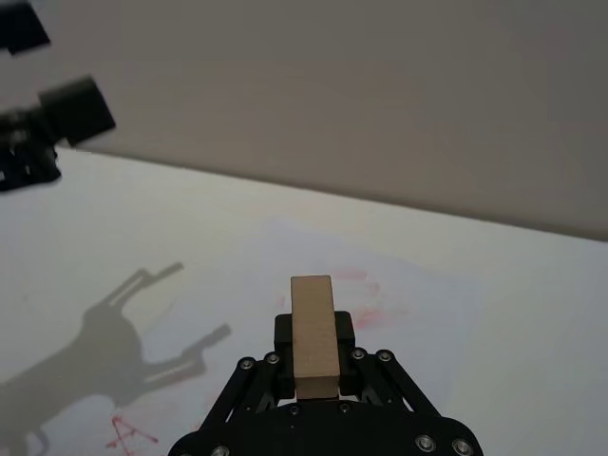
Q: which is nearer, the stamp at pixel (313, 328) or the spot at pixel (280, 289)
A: The stamp at pixel (313, 328) is nearer.
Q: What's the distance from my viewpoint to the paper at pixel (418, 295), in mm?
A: I'd estimate 299mm.
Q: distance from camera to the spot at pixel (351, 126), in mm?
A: 367mm or so.
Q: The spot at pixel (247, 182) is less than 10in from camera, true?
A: no
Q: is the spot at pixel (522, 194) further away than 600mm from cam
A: no
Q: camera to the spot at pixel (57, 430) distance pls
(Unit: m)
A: I'd say 0.251m.
